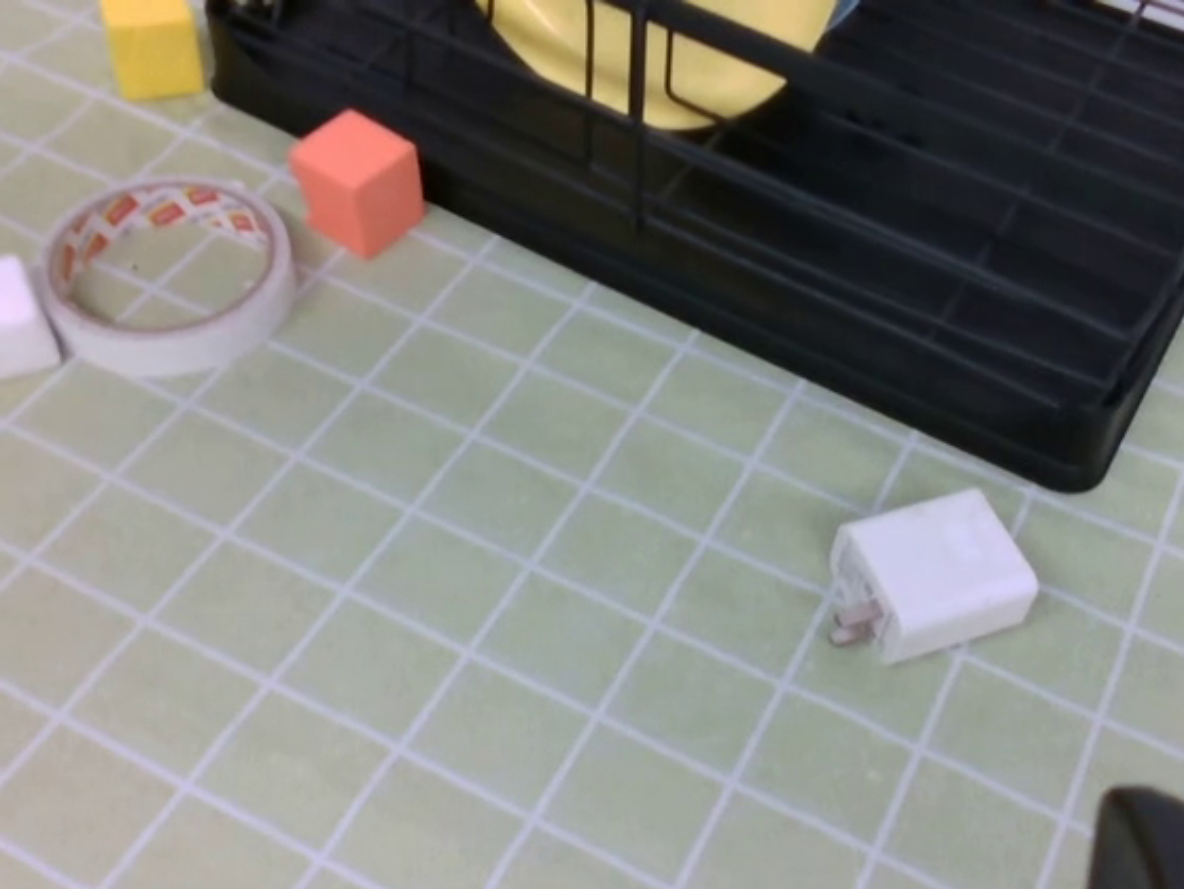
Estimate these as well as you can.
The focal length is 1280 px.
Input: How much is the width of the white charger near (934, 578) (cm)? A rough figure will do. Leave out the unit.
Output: 7
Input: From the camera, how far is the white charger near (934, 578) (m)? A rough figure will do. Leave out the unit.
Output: 0.44
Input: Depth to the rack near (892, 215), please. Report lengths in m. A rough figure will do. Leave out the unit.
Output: 0.55
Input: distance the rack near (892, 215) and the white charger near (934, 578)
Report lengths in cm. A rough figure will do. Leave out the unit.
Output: 19
